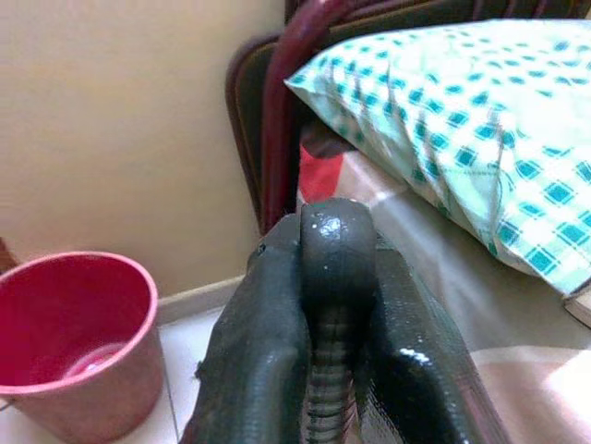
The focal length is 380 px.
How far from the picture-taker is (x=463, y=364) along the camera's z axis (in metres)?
0.057

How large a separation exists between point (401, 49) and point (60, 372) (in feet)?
2.797

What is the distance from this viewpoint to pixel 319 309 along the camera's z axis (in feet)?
0.217

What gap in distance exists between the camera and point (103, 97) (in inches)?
22.41

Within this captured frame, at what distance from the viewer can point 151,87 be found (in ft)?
1.922

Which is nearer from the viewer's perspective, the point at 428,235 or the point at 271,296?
the point at 271,296

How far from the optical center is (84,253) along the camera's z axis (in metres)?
0.704

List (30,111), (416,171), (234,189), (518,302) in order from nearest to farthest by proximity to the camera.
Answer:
(518,302) → (416,171) → (30,111) → (234,189)

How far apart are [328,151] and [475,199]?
0.231 metres

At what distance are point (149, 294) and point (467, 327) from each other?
54.1 centimetres

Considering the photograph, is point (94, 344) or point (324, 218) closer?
point (324, 218)

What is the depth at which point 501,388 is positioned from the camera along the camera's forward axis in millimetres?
308

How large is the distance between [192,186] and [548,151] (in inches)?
22.97

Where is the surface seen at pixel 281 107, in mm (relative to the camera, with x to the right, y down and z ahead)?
(-26, -161, 546)

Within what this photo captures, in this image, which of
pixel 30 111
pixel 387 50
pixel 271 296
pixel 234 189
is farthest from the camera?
pixel 234 189

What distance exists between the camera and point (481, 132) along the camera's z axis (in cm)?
31.8

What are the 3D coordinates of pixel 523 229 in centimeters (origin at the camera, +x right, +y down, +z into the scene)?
(15.7, 0.8, 26.3)

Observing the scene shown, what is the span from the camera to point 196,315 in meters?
0.913

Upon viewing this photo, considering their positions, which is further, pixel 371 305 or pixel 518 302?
pixel 518 302

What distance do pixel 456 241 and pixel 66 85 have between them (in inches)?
22.24

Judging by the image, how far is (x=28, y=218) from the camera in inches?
25.20

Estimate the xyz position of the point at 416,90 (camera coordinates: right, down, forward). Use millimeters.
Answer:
(115, -126, 369)

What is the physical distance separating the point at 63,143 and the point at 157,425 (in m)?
0.556
